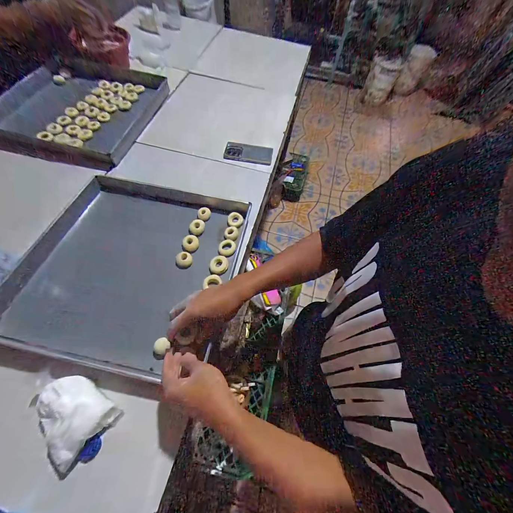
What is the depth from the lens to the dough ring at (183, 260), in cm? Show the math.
Edges: (183, 251), (183, 269)
Real span across the line of sight ≈ 4.6 cm
Span in pixels = 269 - 251 = 18 px
Focal length ≈ 220 px
Distance = focal length × real span / span in pixels = 220 × 4.6 / 18 = 56.2 cm
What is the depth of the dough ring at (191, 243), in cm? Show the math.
Edges: (190, 234), (190, 253)
Real span across the line of sight ≈ 4.8 cm
Span in pixels = 253 - 234 = 19 px
Distance = focal length × real span / span in pixels = 220 × 4.8 / 19 = 55.6 cm
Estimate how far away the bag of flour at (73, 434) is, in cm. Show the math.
Edges: (121, 408), (56, 475)
Real span across the line of sight ≈ 16.1 cm
Span in pixels = √((121 - 56)² + (475 - 408)²) = 93 px
Distance = focal length × real span / span in pixels = 220 × 16.1 / 93 = 38.1 cm
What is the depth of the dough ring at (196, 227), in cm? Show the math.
Edges: (197, 218), (197, 236)
Real span across the line of sight ≈ 4.9 cm
Span in pixels = 236 - 218 = 18 px
Distance = focal length × real span / span in pixels = 220 × 4.9 / 18 = 59.9 cm
